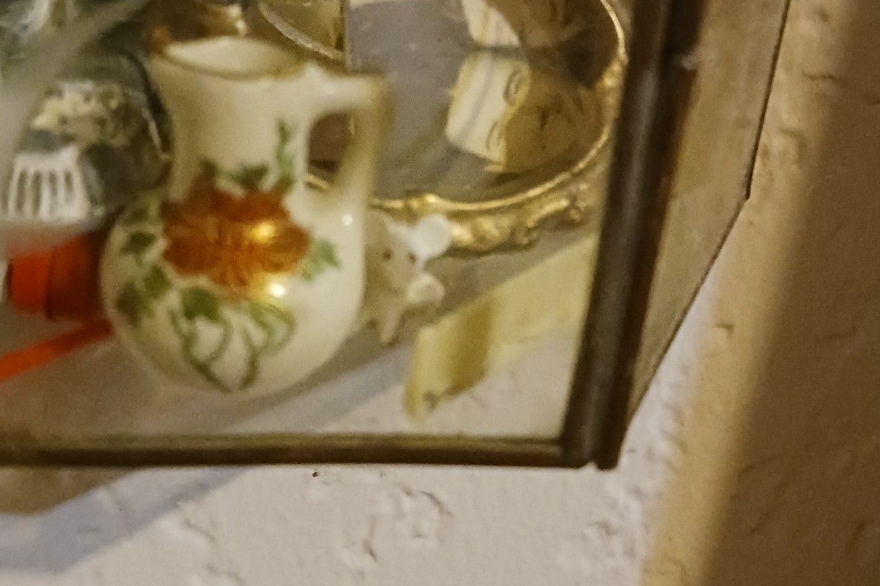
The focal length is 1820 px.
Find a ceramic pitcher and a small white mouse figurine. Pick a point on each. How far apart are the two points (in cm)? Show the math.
Ceramic pitcher: at (247, 221), depth ≈ 33.7 cm
Small white mouse figurine: at (401, 269), depth ≈ 34.7 cm
Gap in the image plane ≈ 3.0 cm
Depth gap = 34.7 − 33.7 = 1.0 cm
Straight-line distance = √(gap in the image plane² + depth gap²) = √(3.0² + 1.0²) = 3.2 cm
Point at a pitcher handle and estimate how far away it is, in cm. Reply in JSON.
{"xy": [362, 130], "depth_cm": 34.0}
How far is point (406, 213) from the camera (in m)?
0.348
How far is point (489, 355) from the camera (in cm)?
35.7
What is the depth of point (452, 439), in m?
0.368
